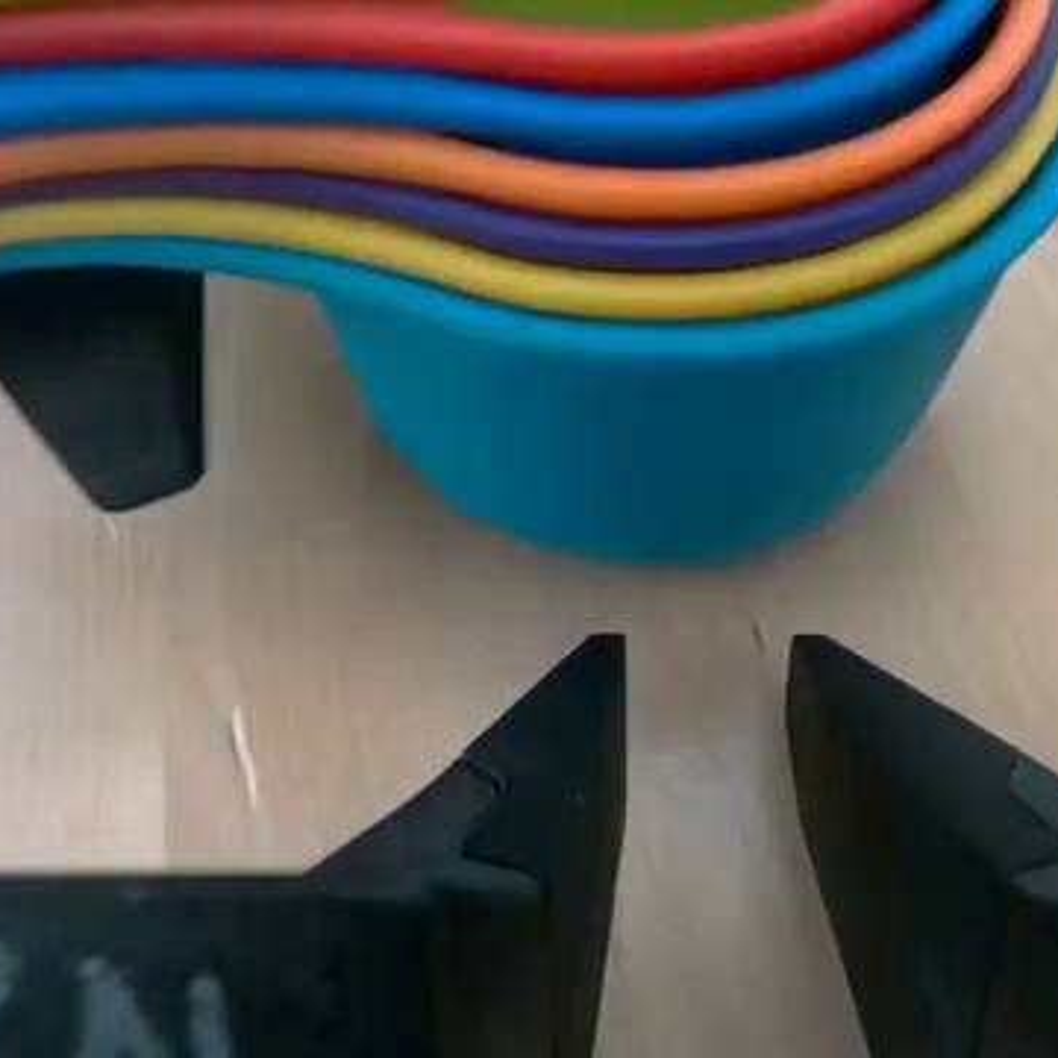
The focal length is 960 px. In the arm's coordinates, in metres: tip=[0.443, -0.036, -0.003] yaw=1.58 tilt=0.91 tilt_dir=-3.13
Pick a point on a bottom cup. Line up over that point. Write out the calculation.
Bottom cup: pixel (662, 442)
Going straight down, the gripper lands at: (714, 713)
Offset right in the image ≈ -0.007 m
Offset up in the image ≈ 0.012 m
Image right, in the arm's axes = (cos(yaw), sin(yaw)) = (cos(1.58), sin(1.58)) = (-0.009, 1.000)
Image up, in the arm's axes = (-sin(yaw), cos(yaw)) = (-1.000, -0.009)
Move = offset right · image right + offset up · image up = -0.007 · (-0.009, 1.000) + 0.012 · (-1.000, -0.009) = (-0.012, -0.007) m
New position = tip + move = (0.443, -0.036) + (-0.012, -0.007) = (0.431, -0.043) m
Length of the move = √((-0.012)² + (-0.007)²) = 0.014 m
Already lined up (within 0.02 m)? 0.014 < 0.02, so yes
